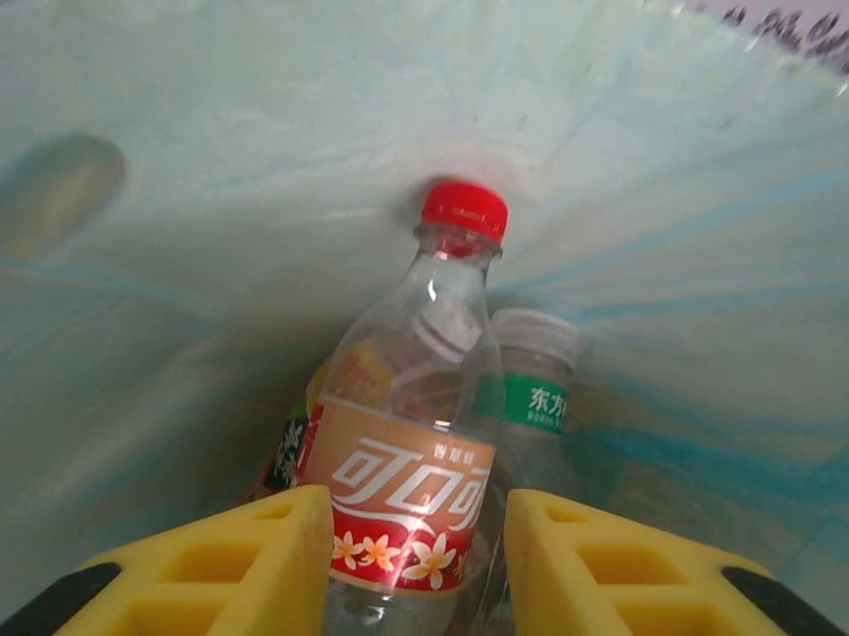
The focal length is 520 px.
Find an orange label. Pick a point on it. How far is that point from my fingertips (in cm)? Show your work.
Where the fingertips would meet: pixel (420, 512), depth ≈ 9.4 cm
Orange label: pixel (405, 482), depth ≈ 14.7 cm
Ahead = object depth - fingertip depth = 14.7 - 9.4 = 5.3 cm
Right of the fingertips ≈ -0.4 cm
Down from the fingertips ≈ 1.1 cm
Total distance = sqrt(ahead^2 + right^2 + down^2) = sqrt(5.3^2 + (-0.4)^2 + 1.1^2) = 5.4 cm
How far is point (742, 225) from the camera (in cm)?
14.7
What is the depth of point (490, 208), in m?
0.177
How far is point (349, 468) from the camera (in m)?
0.148
